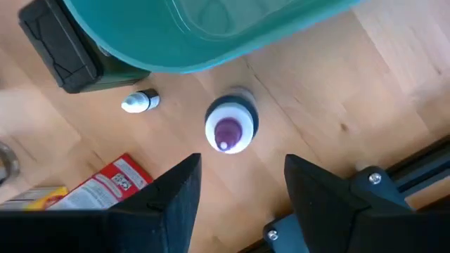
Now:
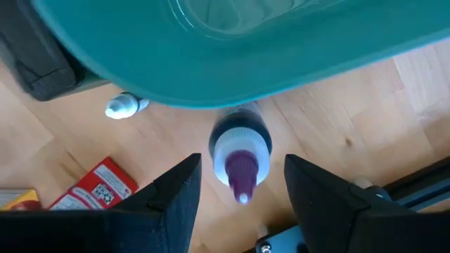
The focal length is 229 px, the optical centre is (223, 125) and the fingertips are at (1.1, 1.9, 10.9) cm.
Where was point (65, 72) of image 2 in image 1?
[89, 68]
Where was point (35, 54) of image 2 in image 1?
[67, 55]
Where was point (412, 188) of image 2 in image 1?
[411, 168]
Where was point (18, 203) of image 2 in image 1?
[51, 197]
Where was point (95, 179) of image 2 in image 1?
[115, 169]
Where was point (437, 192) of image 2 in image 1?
[436, 170]
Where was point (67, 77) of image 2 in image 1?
[91, 72]
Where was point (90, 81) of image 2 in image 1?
[109, 75]
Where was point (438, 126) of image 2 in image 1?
[430, 106]
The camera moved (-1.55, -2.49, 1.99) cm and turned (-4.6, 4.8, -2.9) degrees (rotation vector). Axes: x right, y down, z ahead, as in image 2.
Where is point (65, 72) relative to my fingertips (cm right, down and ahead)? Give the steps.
Same point in image 1: (89, 68)
Lens distortion: small
With the camera's turn undone = (89, 68) rotated by (4.6, -4.8, 2.9) degrees = (62, 36)
Parallax in y = 36 - 72 = -36 px
Pixels from centre = 36 - 125 = -89 px
Depth = (focal length * move down - pixels from centre * move ahead) / parallax = (229 * (-2.49) - (-89) * 1.99) / (-36) = (-570.21 - (-177.11)) / (-36) = -393.1 / (-36) = 10.9 cm
Right of the camera = (x - centre x) * depth / focal length = (65 - 223) * 10.9 / 229 = -7.5 cm
Down from the camera = (y - centre y) * depth / focal length = (72 - 125) * 10.9 / 229 = -2.5 cm
From the fingertips = (right, down, depth) - fingertips = (-7.5, -2.5, 10.9) - (1.1, 1.9, 10.9) = (-8.6, -4.4, 0.0) cm
Is that point where the fingertips would close? no
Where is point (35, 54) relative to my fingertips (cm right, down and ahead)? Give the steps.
Same point in image 1: (67, 55)
Lens distortion: small
With the camera's turn undone = (67, 55) rotated by (4.6, -4.8, 2.9) degrees = (36, 20)
Parallax in y = 20 - 54 = -34 px
Pixels from centre = 20 - 125 = -105 px
Depth = (focal length * move down - pixels from centre * move ahead) / parallax = (229 * (-2.49) - (-105) * 1.99) / (-34) = (-570.21 - (-208.95)) / (-34) = -361.26 / (-34) = 10.6 cm
Right of the camera = (x - centre x) * depth / focal length = (35 - 223) * 10.6 / 229 = -8.7 cm
Down from the camera = (y - centre y) * depth / focal length = (54 - 125) * 10.6 / 229 = -3.3 cm
From the fingertips = (right, down, depth) - fingertips = (-8.7, -3.3, 10.6) - (1.1, 1.9, 10.9) = (-9.8, -5.2, -0.3) cm
Is that point where the fingertips would close? no
